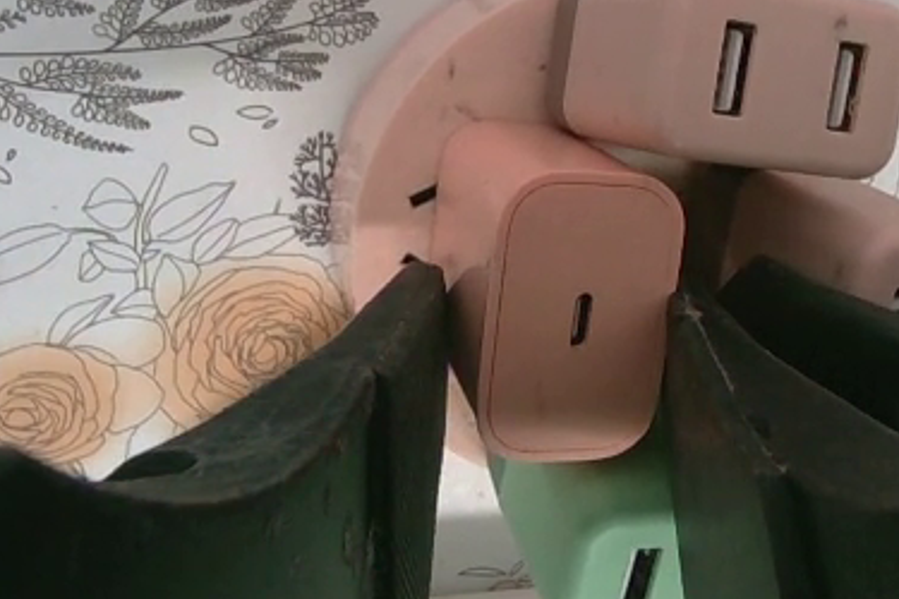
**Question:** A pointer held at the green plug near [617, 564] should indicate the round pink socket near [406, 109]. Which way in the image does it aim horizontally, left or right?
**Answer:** left

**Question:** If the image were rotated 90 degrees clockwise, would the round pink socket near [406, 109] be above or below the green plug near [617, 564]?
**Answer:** above

